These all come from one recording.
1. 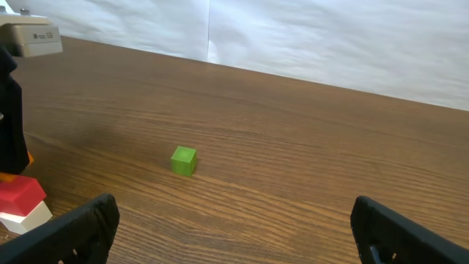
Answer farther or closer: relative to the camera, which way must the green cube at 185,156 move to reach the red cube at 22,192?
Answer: Closer.
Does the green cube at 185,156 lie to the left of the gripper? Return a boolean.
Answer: True
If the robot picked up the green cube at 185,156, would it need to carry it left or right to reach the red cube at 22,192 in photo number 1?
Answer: Left.
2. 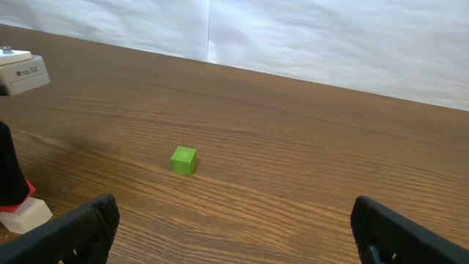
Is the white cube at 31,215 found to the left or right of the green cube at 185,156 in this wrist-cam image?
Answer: Left.
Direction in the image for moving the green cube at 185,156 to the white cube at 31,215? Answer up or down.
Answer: Down.
